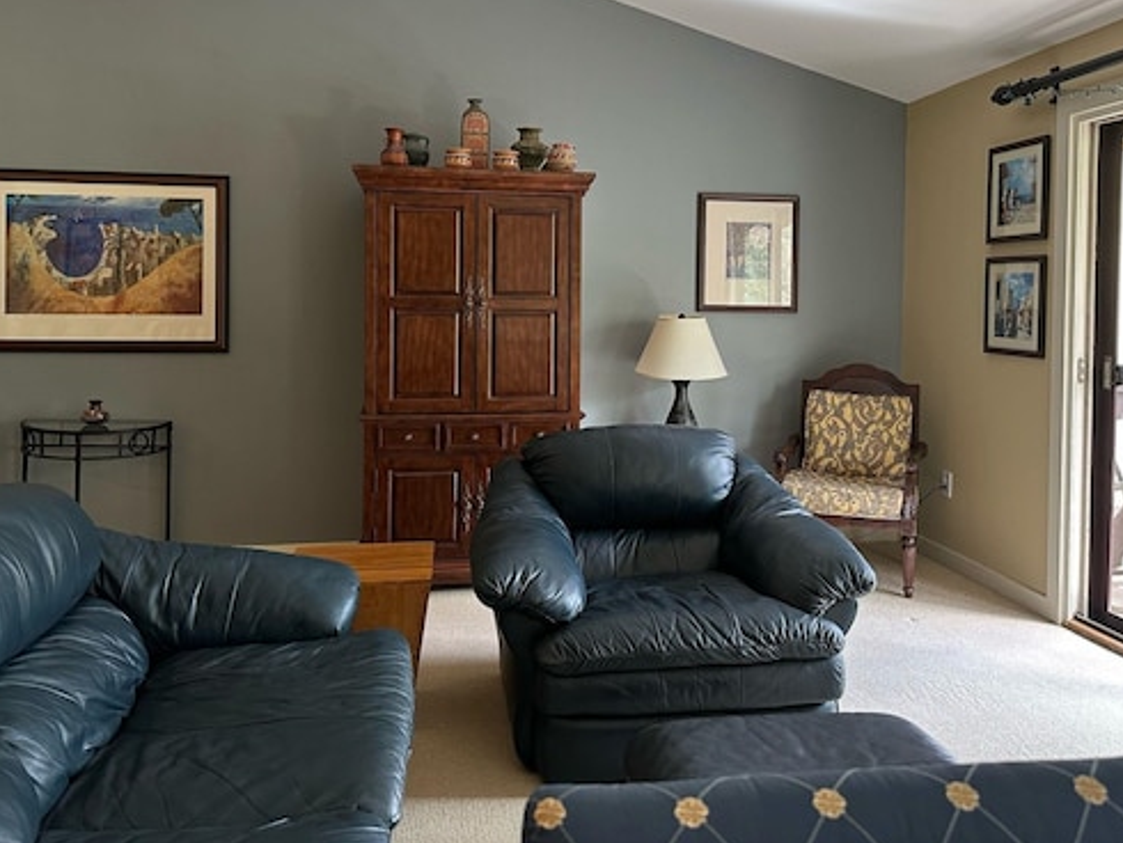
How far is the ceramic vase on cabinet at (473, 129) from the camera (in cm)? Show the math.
Endpoints: (474, 98), (475, 168)
Physical span ≈ 32.6 cm
Span in pixels = √((475 − 474)² + (168 − 98)²) = 70 px
Focal length ≈ 940 px
Distance from the camera = focal length × physical span ÷ span in pixels = 940 × 32.6 ÷ 70 = 437.8 cm
